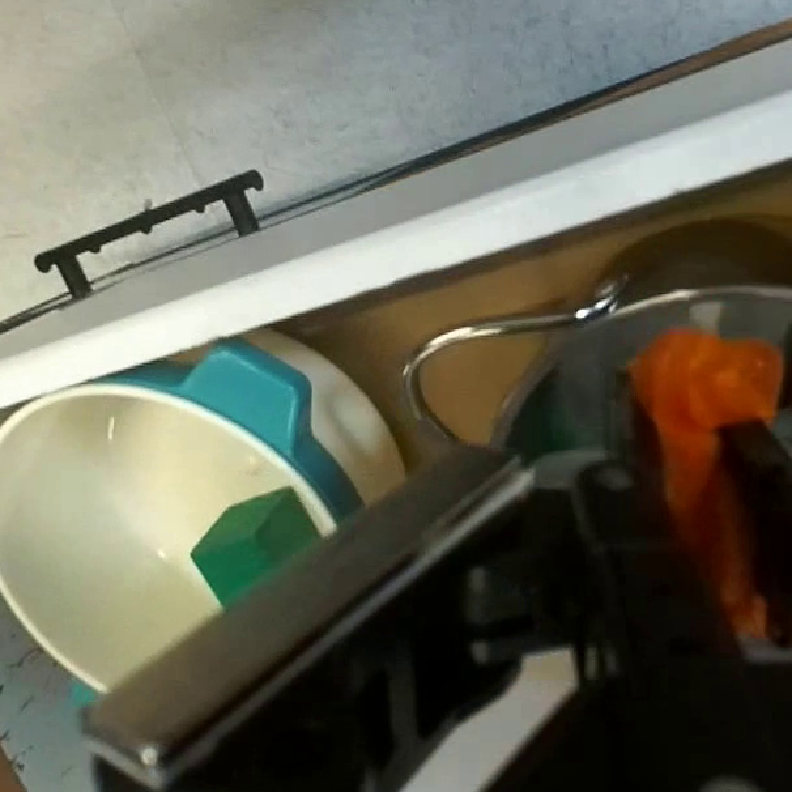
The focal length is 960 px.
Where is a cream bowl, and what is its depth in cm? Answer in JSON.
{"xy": [77, 519], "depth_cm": 32.8}
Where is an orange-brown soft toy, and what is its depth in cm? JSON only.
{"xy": [707, 380], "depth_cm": 15.2}
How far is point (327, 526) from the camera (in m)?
0.264
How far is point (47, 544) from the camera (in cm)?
31.8
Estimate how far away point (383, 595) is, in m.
0.102
